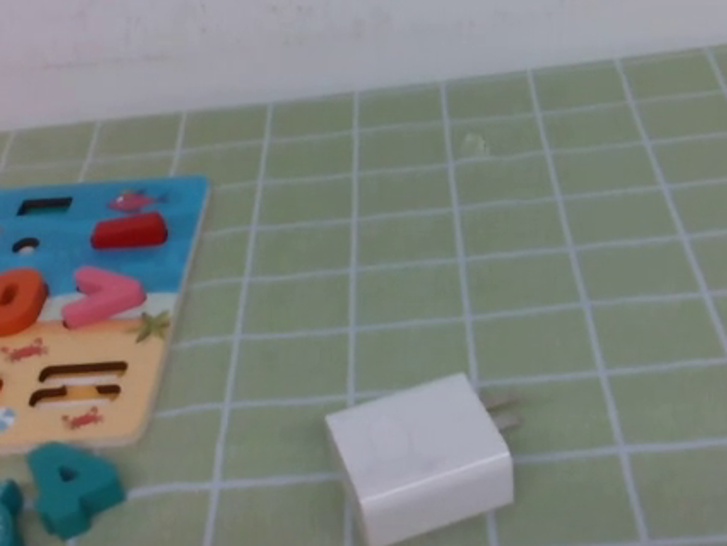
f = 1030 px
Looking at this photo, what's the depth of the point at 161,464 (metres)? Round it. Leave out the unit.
0.36
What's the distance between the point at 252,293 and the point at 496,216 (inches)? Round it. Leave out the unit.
4
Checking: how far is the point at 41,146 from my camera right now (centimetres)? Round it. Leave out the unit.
54
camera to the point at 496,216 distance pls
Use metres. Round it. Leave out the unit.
0.45
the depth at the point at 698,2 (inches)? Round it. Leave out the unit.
21
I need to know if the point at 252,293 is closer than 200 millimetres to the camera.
no
